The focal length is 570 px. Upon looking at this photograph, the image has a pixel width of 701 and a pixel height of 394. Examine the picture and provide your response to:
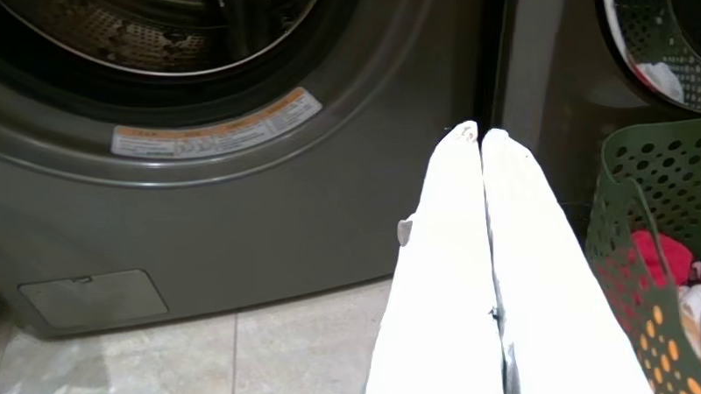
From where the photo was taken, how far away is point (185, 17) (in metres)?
1.061

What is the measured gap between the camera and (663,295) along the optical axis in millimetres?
527

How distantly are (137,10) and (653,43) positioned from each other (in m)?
0.831

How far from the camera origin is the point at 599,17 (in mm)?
599

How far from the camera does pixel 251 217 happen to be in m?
0.766

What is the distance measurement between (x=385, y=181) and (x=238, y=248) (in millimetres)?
220

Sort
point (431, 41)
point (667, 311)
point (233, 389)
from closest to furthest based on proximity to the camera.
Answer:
point (667, 311), point (431, 41), point (233, 389)

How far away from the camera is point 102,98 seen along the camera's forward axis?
0.660m

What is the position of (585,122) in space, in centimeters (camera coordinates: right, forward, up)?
(30.5, 71.4, 9.8)

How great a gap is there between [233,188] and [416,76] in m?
0.261

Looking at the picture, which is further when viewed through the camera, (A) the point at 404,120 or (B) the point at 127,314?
(B) the point at 127,314

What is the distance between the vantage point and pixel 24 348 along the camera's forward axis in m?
0.912

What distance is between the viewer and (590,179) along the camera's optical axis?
79.1 cm

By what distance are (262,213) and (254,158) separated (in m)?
0.088

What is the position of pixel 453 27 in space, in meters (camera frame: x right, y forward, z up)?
(0.114, 0.624, 0.188)

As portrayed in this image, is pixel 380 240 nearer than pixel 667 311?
No

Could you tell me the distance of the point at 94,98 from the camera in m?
0.655

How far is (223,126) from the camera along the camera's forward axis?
696 millimetres

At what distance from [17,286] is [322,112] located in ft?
1.540

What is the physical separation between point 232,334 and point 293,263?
5.97 inches

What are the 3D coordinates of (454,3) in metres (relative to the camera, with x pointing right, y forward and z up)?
(0.111, 0.603, 0.208)

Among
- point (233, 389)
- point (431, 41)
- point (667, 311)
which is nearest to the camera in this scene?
point (667, 311)

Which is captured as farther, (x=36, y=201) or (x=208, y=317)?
(x=208, y=317)
